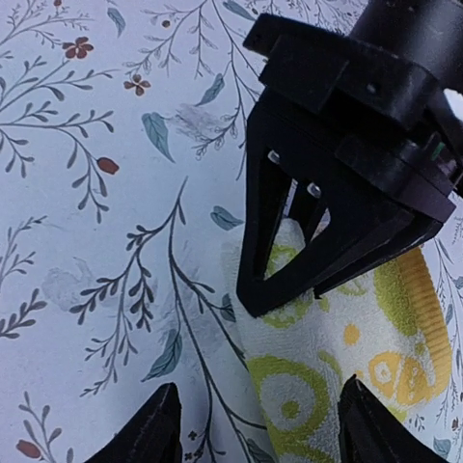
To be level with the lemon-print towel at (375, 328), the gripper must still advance 0.066 m.
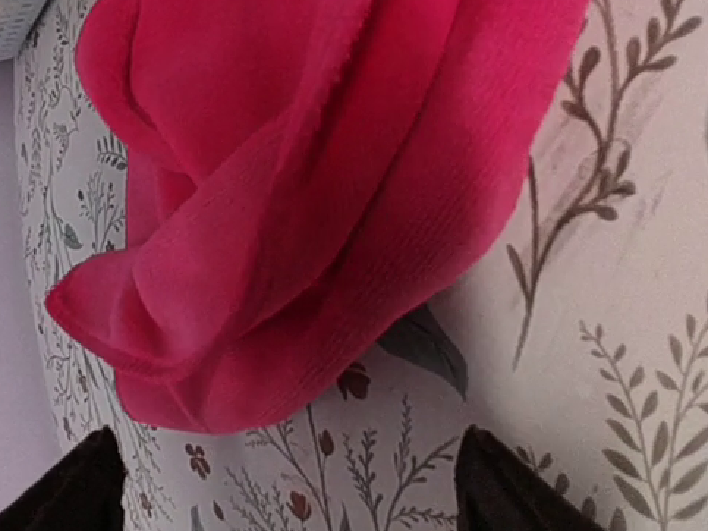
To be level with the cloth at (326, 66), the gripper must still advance 0.025 m.
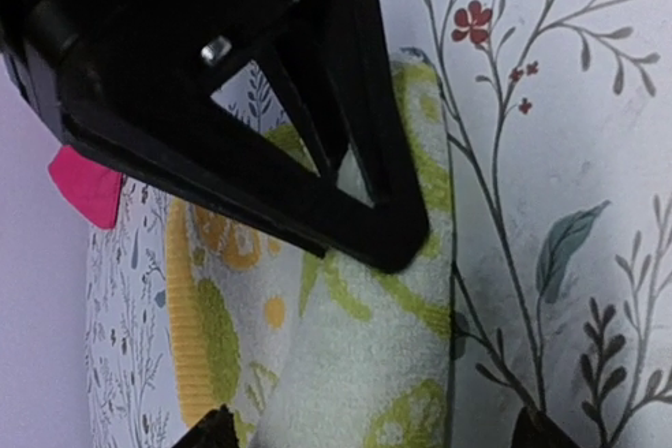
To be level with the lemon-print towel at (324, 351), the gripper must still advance 0.011 m.
